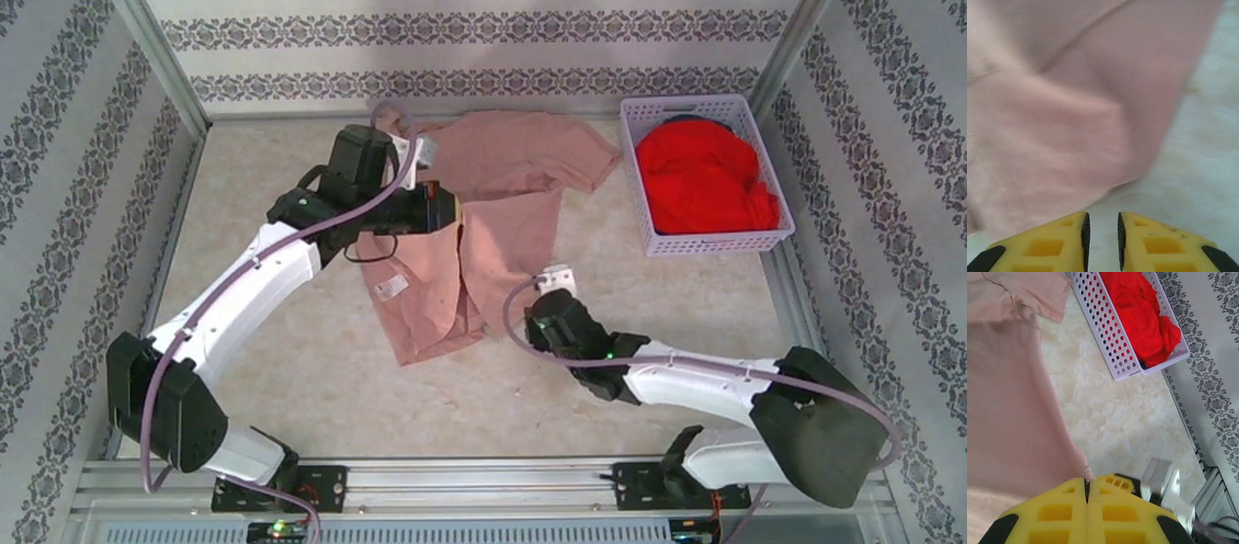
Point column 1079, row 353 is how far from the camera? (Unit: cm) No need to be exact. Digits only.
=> 46
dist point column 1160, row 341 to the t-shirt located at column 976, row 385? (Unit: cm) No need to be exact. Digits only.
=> 46
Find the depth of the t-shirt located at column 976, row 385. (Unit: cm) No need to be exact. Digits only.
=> 31
